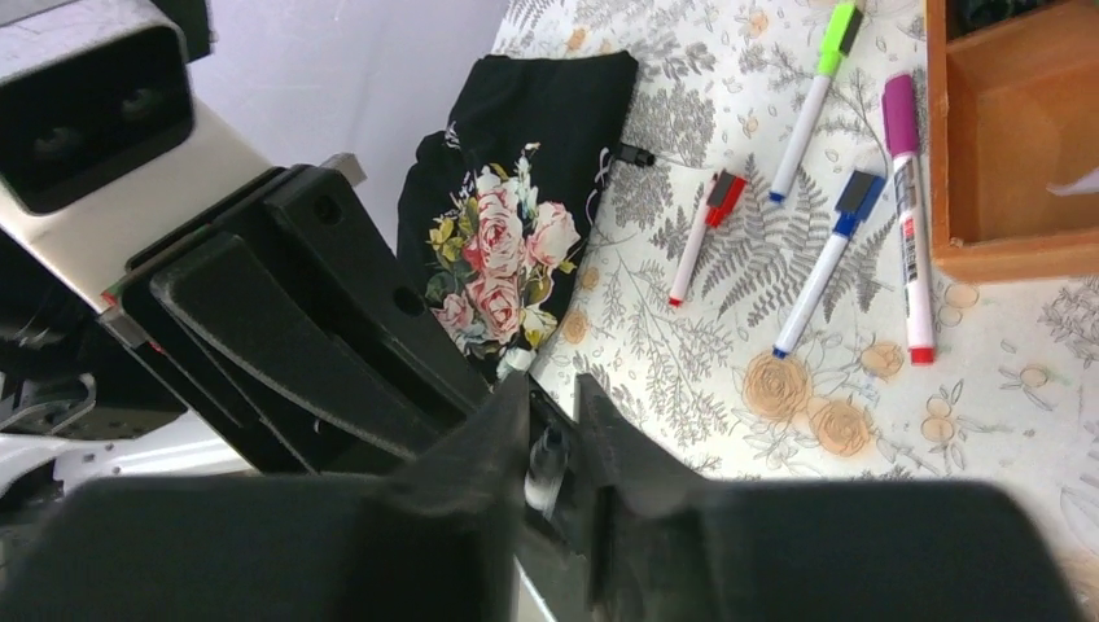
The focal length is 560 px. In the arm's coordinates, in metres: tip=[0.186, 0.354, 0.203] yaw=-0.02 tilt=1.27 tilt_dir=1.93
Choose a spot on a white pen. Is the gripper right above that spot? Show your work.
White pen: at (859, 195)
Spot straight below the gripper: (870, 407)
Offset right in the picture ≈ 0.011 m
Offset up in the picture ≈ 0.104 m
Picture right, in the arm's axes = (cos(yaw), sin(yaw)) = (cos(-0.02), sin(-0.02)) = (1.000, -0.020)
Picture up, in the arm's axes = (-sin(yaw), cos(yaw)) = (0.020, 1.000)
Move = offset right * picture right + offset up * picture up = 0.011 * (1.000, -0.020) + 0.104 * (0.020, 1.000) = (0.013, 0.104) m
Goal = tip + move = (0.186, 0.354) + (0.013, 0.104) = (0.199, 0.458) m
Length of the move = sqrt(0.013^2 + 0.104^2) = 0.105 m
Lined up (within 0.02 m)? 0.105 >= 0.02, so no
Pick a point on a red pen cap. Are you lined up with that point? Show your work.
Red pen cap: at (730, 184)
Spot straight below the gripper: (870, 407)
Offset right in the picture ≈ -0.060 m
Offset up in the picture ≈ 0.136 m
Picture right, in the arm's axes = (cos(yaw), sin(yaw)) = (cos(-0.02), sin(-0.02)) = (1.000, -0.020)
Picture up, in the arm's axes = (-sin(yaw), cos(yaw)) = (0.020, 1.000)
Move = offset right * picture right + offset up * picture up = -0.060 * (1.000, -0.020) + 0.136 * (0.020, 1.000) = (-0.057, 0.137) m
Goal = tip + move = (0.186, 0.354) + (-0.057, 0.137) = (0.129, 0.491) m
Length of the move = sqrt((-0.057)^2 + 0.137^2) = 0.148 m
Lined up (within 0.02 m)? 0.148 >= 0.02, so no
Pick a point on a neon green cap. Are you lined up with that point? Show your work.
Neon green cap: at (833, 42)
Spot straight below the gripper: (870, 407)
Offset right in the picture ≈ 0.009 m (measured in the arm's xy plane; from this camera angle, the point appears left of the landing spot)
Offset up in the picture ≈ 0.192 m
Picture right, in the arm's axes = (cos(yaw), sin(yaw)) = (cos(-0.02), sin(-0.02)) = (1.000, -0.020)
Picture up, in the arm's axes = (-sin(yaw), cos(yaw)) = (0.020, 1.000)
Move = offset right * picture right + offset up * picture up = 0.009 * (1.000, -0.020) + 0.192 * (0.020, 1.000) = (0.013, 0.192) m
Goal = tip + move = (0.186, 0.354) + (0.013, 0.192) = (0.199, 0.546) m
Length of the move = sqrt(0.013^2 + 0.192^2) = 0.192 m
Lined up (within 0.02 m)? 0.192 >= 0.02, so no
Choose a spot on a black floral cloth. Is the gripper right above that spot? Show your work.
Black floral cloth: at (506, 182)
Spot straight below the gripper: (870, 407)
Offset right in the picture ≈ -0.261 m
Offset up in the picture ≈ 0.204 m
Picture right, in the arm's axes = (cos(yaw), sin(yaw)) = (cos(-0.02), sin(-0.02)) = (1.000, -0.020)
Picture up, in the arm's axes = (-sin(yaw), cos(yaw)) = (0.020, 1.000)
Move = offset right * picture right + offset up * picture up = -0.261 * (1.000, -0.020) + 0.204 * (0.020, 1.000) = (-0.257, 0.209) m
Goal = tip + move = (0.186, 0.354) + (-0.257, 0.209) = (-0.071, 0.563) m
Length of the move = sqrt((-0.257)^2 + 0.209^2) = 0.331 m
Lined up (within 0.02 m)? 0.331 >= 0.02, so no
